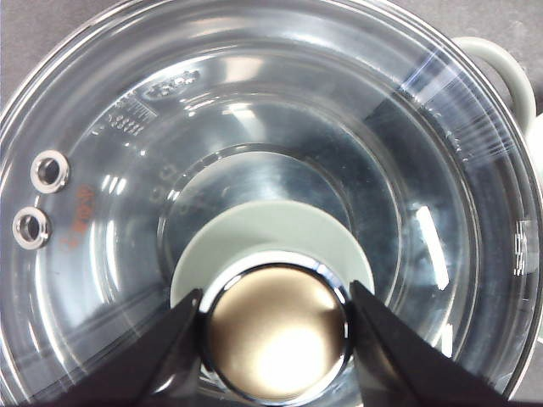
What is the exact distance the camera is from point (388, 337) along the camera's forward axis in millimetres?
91

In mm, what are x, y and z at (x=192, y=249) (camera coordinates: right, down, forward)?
(-31, 16, 132)

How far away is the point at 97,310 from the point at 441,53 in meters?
0.214

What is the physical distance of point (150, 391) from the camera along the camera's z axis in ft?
0.261

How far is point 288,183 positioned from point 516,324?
15.6 cm

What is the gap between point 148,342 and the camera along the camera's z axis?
8.8cm

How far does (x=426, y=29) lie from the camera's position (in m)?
0.160

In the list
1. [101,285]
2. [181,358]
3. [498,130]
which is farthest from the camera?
[101,285]

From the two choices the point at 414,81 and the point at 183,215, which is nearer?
the point at 414,81

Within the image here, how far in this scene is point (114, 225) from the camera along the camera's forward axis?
0.235 meters

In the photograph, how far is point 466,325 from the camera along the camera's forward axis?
19.5 centimetres

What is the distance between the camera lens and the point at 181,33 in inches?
6.30

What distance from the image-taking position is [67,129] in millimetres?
165

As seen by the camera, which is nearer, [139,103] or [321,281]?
[321,281]

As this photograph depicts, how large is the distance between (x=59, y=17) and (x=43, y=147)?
0.182 m

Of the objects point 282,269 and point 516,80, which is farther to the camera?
point 516,80

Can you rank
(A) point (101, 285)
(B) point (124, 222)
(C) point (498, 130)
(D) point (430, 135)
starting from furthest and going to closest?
(B) point (124, 222)
(A) point (101, 285)
(D) point (430, 135)
(C) point (498, 130)

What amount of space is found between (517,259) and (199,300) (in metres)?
0.146

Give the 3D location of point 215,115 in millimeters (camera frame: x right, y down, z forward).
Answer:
(-40, -52, 232)

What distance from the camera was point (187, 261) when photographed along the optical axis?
0.432 ft

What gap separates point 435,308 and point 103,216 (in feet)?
0.640

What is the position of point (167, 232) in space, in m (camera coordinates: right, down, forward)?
(-0.081, 0.021, 0.271)

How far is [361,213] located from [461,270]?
8.2 cm
